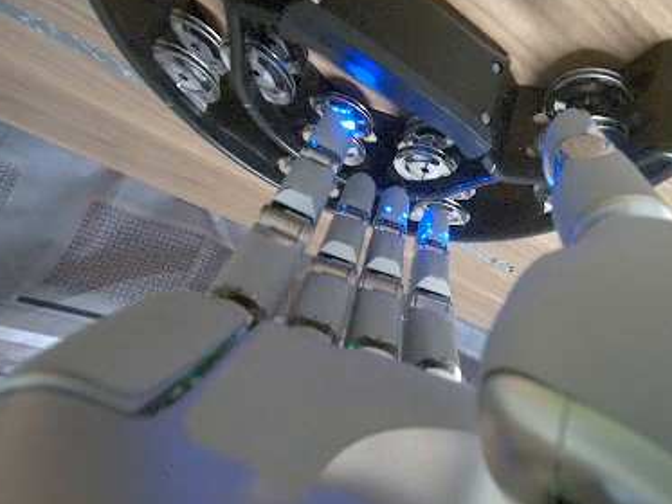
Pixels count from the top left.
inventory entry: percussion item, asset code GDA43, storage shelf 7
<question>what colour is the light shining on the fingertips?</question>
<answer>the light on the fingertips is blue.</answer>
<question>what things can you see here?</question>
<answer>a grey robot hand, a black tambourine with metal jingles and a wooden surface.</answer>
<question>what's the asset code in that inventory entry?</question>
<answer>GDA43</answer>
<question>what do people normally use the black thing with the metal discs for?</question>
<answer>making music by shaking or tapping it</answer>
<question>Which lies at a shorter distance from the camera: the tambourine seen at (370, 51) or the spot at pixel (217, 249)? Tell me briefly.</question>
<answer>The tambourine seen at (370, 51), I think.</answer>
